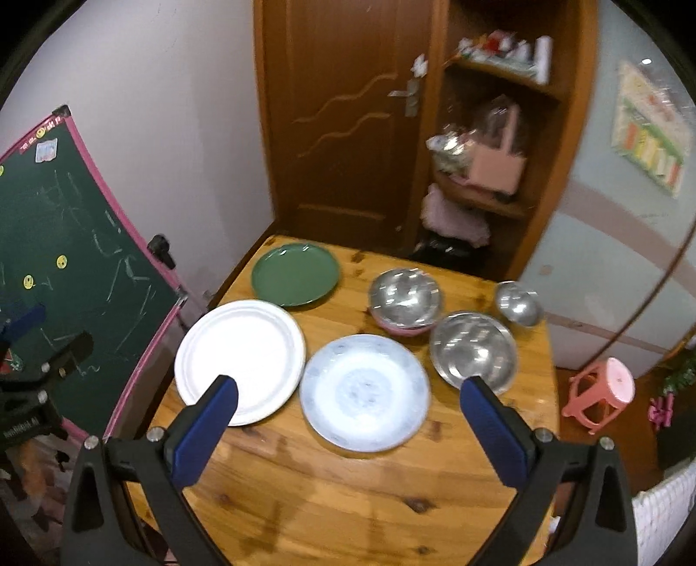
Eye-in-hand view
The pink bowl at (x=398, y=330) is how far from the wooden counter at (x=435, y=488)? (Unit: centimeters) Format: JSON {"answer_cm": 24.1}
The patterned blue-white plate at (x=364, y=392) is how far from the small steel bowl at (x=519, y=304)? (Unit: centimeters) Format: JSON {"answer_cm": 34.0}
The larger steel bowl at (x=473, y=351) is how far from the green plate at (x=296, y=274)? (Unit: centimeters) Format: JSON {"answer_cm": 36.3}
